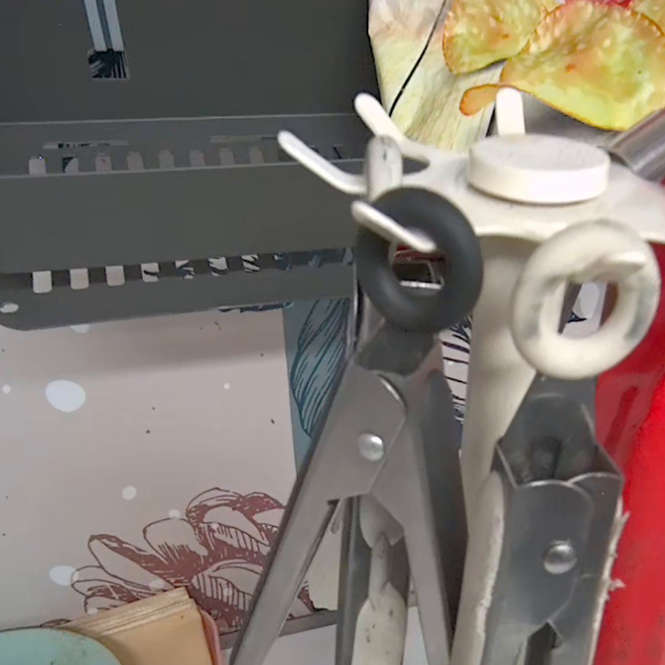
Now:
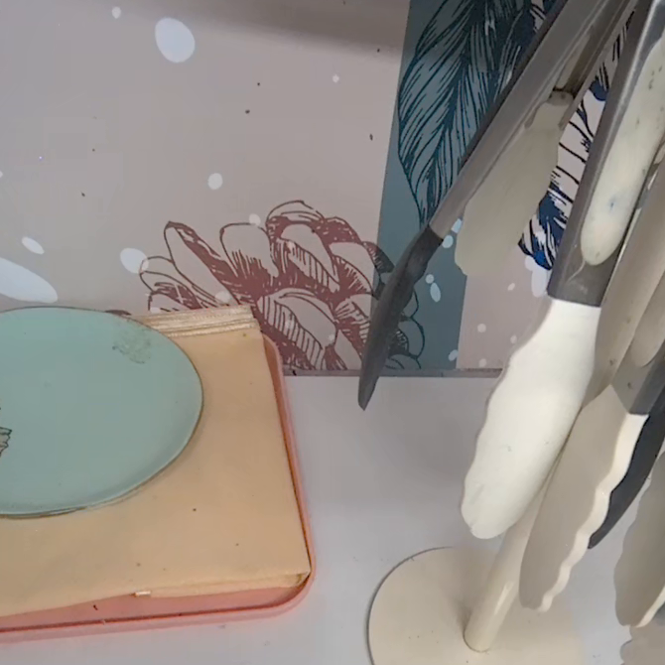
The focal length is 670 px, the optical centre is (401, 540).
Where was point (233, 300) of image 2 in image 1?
[168, 584]
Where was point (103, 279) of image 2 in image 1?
[37, 597]
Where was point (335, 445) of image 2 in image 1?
out of view
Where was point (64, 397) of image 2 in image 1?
out of view
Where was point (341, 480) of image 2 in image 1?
out of view
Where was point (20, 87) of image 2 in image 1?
out of view
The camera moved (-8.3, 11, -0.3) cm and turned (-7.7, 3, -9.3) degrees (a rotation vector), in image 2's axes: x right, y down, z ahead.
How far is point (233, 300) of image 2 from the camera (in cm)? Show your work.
Match in image 1: (168, 584)
Lens distortion: small, but non-square pixels can throw off triangulation
Depth ≈ 55.2 cm
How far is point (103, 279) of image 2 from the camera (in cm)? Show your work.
Match in image 1: (37, 597)
Lens distortion: small, but non-square pixels can throw off triangulation
Depth ≈ 51.4 cm
